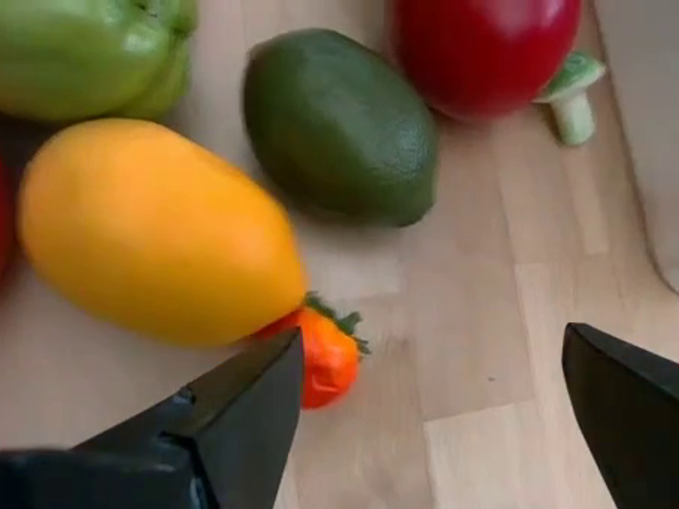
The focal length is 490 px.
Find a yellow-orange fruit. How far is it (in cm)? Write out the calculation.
Pixel: (161, 232)
Opposite edges: (28, 162), (290, 312)
Size in pixels = sqrt((290 - 28)^2 + (312 - 162)^2) = 302 px
Actual size ≈ 7.7 cm
Distance = focal length * actual size / size in pixels = 490 * 7.7 / 302 = 12.5 cm
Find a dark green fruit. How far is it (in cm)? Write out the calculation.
Pixel: (339, 127)
Opposite edges: (243, 119), (437, 133)
Size in pixels = sqrt((437 - 243)^2 + (133 - 119)^2) = 195 px
Actual size ≈ 6.1 cm
Distance = focal length * actual size / size in pixels = 490 * 6.1 / 195 = 15.3 cm
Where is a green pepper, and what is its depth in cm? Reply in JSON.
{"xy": [55, 54], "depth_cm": 11.5}
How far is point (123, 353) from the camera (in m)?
0.16
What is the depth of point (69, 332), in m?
0.16
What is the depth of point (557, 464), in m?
0.19
